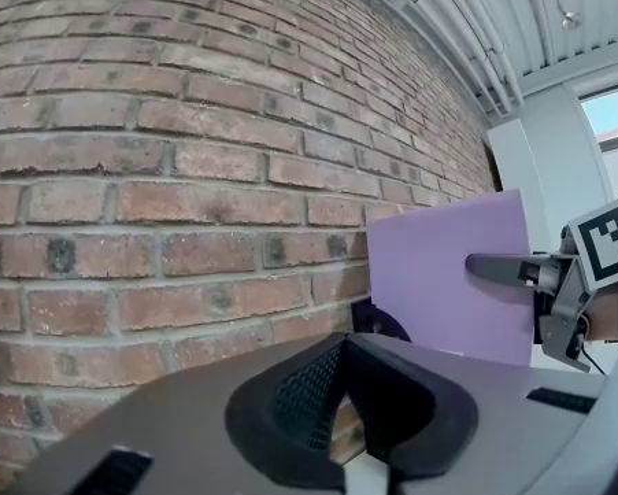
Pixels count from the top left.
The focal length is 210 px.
Question: Where along the depth axis is the spot at x=518, y=104, counting from the camera, in centimetres?
Answer: It's 124.9 centimetres away.

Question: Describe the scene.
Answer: A gripper with dark, textured fingers is in the foreground, in front of a brick wall. To the right, another gripper-like device with a black-and-white marker is at a flat purple sheet or panel. Pipes run along a pale ceiling, and part of a window shows at the far right.

Question: Which is farther out, the spot at x=321, y=284 or the point at x=450, y=279?
Answer: The spot at x=321, y=284, by depth.

Question: For this image, determine the depth of the spot at x=441, y=113. Give it in centimetres.
Answer: About 69.8 centimetres.

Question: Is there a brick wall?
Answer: Yes, a brick wall fills much of the view.

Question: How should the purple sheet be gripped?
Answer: Pinch it gently by an edge, keeping it flat so that it doesn't bend or crease.

